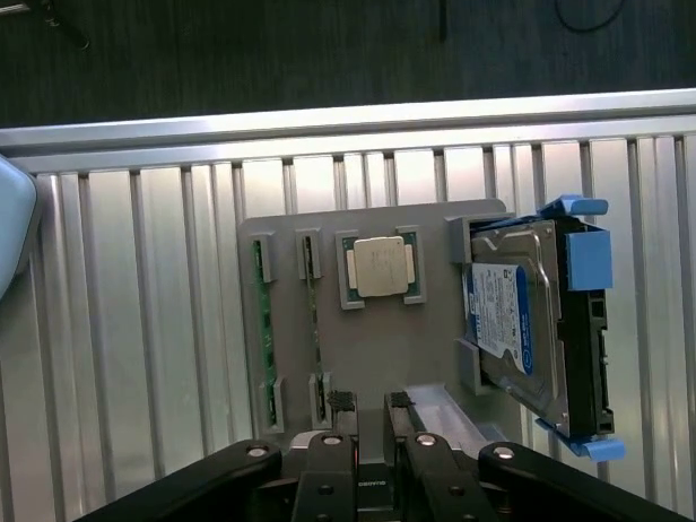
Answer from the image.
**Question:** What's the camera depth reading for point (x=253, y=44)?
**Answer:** I'd estimate 120.8 cm.

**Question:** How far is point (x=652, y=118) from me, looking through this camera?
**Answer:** It's roughly 36.1 cm from the lens.

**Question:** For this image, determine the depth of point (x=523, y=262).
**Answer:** It's roughly 23.1 cm from the lens.

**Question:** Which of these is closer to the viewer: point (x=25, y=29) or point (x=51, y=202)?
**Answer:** The closer one is point (x=51, y=202).

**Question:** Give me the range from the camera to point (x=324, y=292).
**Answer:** It's 34.4 cm away.

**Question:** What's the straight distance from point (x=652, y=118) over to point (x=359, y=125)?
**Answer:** I'd say 24.1 cm.

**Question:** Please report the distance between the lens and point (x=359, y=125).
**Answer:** It's 35.4 cm away.

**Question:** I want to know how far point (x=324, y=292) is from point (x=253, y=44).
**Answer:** Looks like 108.5 cm.

